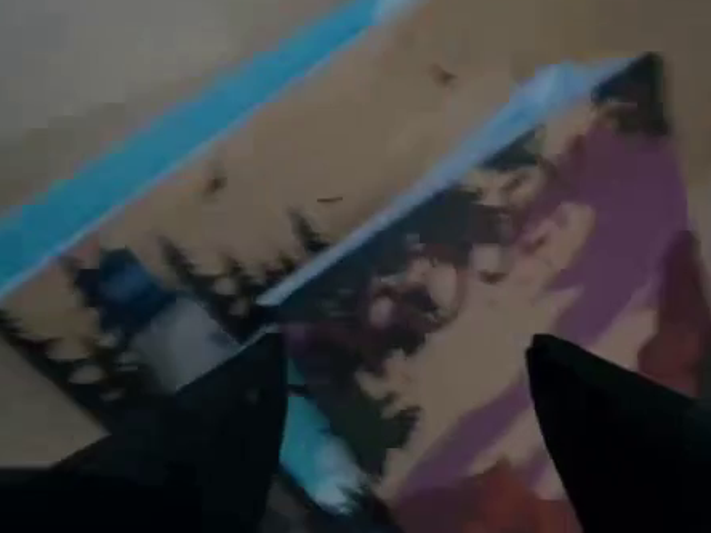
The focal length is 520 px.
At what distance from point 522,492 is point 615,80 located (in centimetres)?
12.7

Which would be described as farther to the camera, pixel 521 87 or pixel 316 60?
pixel 521 87

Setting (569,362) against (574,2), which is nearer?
(569,362)

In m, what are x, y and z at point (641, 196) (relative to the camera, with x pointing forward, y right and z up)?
(0.171, 0.095, 0.023)

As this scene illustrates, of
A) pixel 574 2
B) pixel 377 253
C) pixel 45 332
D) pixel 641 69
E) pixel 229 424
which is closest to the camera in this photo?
pixel 229 424

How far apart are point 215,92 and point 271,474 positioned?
0.286 ft

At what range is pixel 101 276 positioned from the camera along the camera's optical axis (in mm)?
103

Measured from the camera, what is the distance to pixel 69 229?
0.10 m

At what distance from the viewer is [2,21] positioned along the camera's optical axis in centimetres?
10.3

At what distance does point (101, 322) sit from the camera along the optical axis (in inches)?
4.06

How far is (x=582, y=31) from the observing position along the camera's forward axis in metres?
0.21

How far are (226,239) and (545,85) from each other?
115 mm

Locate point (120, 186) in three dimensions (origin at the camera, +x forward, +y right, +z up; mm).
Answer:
(109, -49, 17)

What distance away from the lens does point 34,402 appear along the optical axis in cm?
10.7

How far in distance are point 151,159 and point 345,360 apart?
0.06 m

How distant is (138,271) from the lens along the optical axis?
0.348ft

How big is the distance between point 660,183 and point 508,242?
76mm

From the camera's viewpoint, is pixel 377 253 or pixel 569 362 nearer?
pixel 569 362

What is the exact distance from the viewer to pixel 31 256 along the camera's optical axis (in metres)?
0.10

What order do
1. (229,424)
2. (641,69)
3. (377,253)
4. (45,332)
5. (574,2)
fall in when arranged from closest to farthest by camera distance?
(229,424) → (45,332) → (377,253) → (641,69) → (574,2)

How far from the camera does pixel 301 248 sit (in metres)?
0.13

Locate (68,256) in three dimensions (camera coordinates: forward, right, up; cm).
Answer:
(9.9, -5.5, 0.2)

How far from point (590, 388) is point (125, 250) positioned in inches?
3.53
